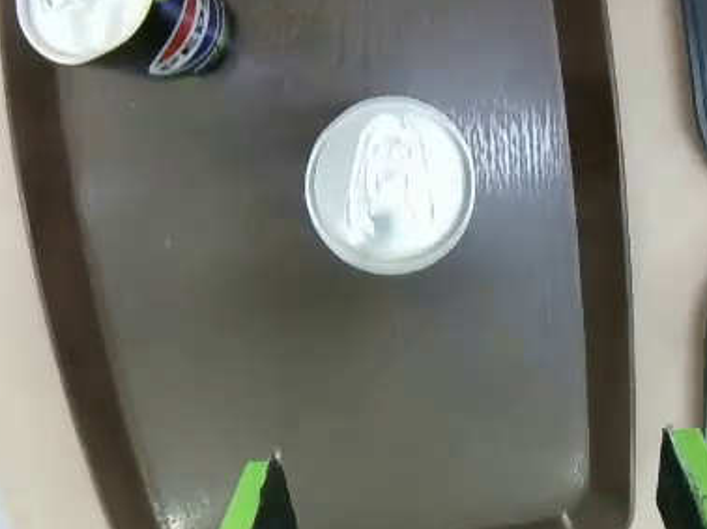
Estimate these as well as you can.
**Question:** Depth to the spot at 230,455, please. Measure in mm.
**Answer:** Around 355 millimeters

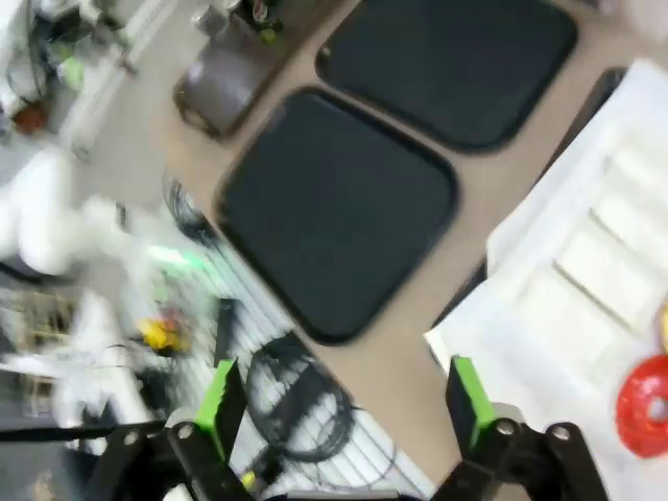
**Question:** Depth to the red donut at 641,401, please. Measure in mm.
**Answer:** Around 227 millimeters

